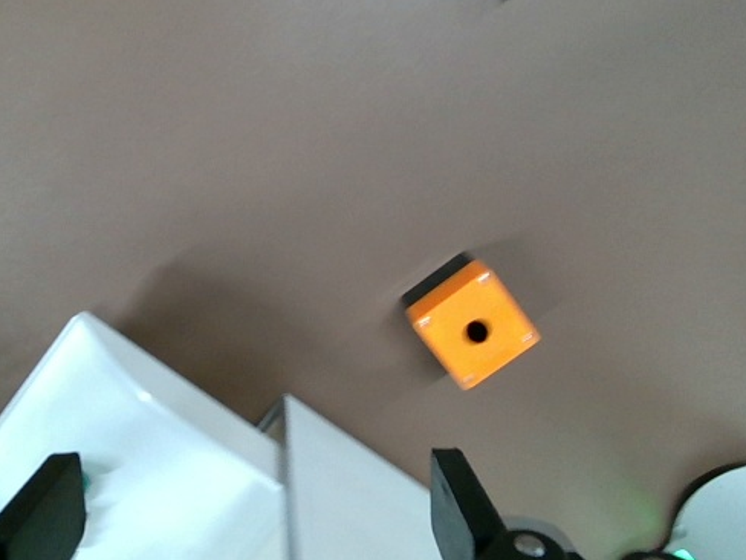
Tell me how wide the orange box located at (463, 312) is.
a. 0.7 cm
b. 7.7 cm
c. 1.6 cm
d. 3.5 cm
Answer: b. 7.7 cm
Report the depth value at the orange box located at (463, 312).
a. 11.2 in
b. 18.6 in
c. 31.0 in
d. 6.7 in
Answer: b. 18.6 in
